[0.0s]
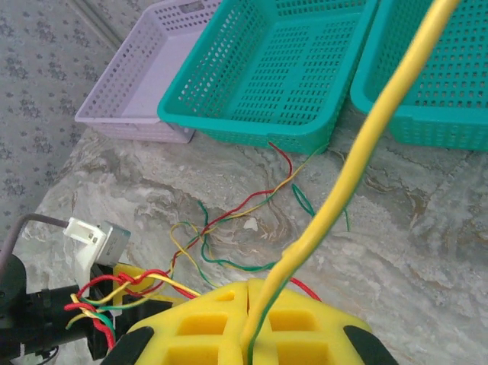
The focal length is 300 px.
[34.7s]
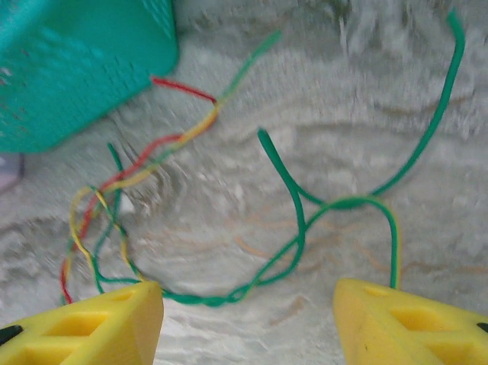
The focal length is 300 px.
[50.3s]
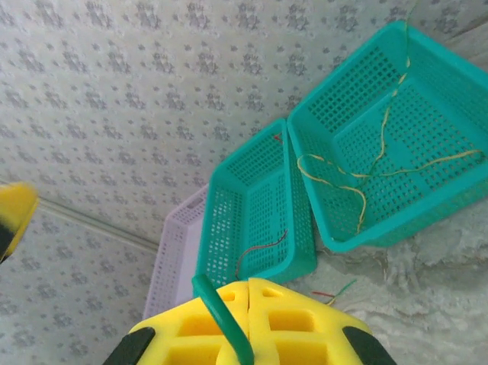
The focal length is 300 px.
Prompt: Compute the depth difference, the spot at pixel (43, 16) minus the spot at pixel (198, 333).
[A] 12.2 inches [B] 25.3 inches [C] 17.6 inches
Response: [C] 17.6 inches

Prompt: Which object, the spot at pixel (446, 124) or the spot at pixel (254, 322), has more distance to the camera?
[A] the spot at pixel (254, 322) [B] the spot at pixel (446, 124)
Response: [B] the spot at pixel (446, 124)

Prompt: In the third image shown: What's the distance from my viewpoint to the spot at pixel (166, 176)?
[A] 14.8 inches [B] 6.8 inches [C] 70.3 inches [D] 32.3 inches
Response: [D] 32.3 inches

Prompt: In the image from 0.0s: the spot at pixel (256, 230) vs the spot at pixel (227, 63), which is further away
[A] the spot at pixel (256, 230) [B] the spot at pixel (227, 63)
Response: [B] the spot at pixel (227, 63)

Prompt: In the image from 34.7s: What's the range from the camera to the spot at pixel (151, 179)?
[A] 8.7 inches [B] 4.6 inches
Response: [A] 8.7 inches

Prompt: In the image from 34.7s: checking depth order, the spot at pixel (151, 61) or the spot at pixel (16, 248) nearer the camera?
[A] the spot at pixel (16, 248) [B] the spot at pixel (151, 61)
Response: [B] the spot at pixel (151, 61)

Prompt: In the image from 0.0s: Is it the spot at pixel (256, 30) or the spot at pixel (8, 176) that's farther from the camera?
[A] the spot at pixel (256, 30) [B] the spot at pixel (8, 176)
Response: [B] the spot at pixel (8, 176)

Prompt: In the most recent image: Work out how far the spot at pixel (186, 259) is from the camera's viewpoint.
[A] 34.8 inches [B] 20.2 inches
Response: [A] 34.8 inches

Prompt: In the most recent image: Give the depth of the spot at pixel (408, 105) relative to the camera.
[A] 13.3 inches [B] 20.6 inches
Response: [B] 20.6 inches

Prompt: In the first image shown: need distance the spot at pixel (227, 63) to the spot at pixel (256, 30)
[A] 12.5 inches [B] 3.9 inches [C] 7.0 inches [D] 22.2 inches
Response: [B] 3.9 inches

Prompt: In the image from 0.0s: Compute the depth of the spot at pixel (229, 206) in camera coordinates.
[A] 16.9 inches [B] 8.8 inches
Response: [A] 16.9 inches

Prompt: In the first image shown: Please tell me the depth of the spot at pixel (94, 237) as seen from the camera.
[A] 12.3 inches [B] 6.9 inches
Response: [A] 12.3 inches

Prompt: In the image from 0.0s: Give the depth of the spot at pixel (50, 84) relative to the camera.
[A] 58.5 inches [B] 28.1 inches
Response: [B] 28.1 inches

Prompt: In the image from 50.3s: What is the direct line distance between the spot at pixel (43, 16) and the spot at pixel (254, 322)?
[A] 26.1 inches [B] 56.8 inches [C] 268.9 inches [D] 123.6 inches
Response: [A] 26.1 inches

